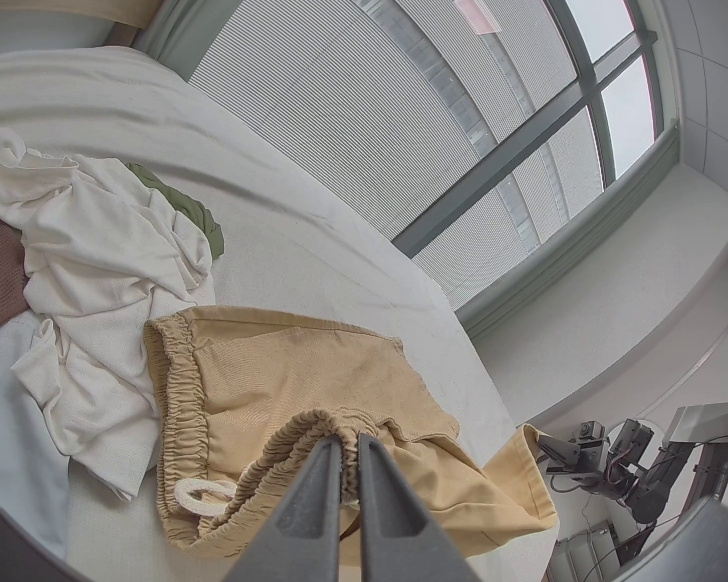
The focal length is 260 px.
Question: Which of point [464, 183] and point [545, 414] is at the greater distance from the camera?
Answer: The farther one is point [545, 414].

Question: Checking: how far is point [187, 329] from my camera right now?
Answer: 0.16 m or so.

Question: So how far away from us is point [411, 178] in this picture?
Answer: 1.30 m or so.

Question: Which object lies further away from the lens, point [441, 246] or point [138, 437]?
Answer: It's point [441, 246].

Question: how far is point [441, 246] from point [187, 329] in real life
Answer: 1.50 m or so.

